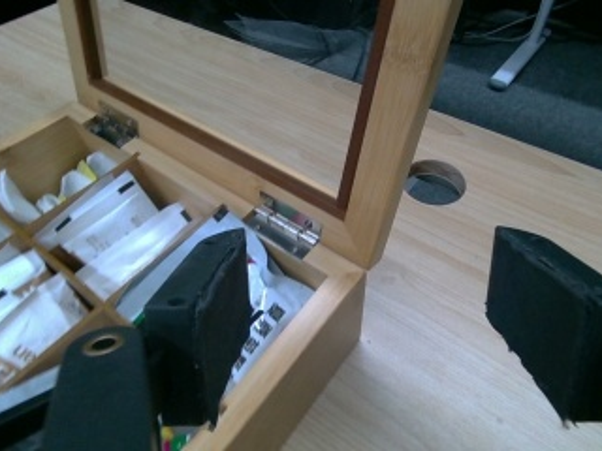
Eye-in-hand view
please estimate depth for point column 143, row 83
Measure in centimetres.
Approximately 42.5 cm
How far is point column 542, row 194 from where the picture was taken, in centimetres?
Approximately 29.7 cm
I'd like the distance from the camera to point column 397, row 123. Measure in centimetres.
Approximately 14.4 cm
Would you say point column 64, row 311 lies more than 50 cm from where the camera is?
No
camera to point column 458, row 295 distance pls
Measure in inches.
Approximately 9.9 in
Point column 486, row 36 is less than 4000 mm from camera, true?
Yes
